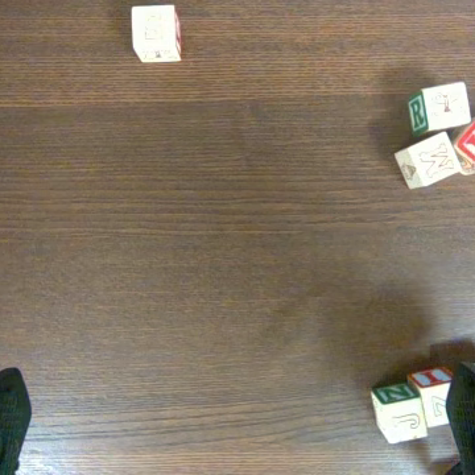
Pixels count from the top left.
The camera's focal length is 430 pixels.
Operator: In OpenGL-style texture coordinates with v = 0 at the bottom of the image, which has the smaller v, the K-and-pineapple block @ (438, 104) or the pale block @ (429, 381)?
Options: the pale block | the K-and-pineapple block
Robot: the pale block
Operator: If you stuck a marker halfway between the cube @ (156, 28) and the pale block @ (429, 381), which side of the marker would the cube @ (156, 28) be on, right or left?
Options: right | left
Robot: left
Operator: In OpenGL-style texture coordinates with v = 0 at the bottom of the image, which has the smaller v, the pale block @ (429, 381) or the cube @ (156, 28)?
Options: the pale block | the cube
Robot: the pale block
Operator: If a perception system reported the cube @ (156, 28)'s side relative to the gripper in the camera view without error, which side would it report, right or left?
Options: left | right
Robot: left
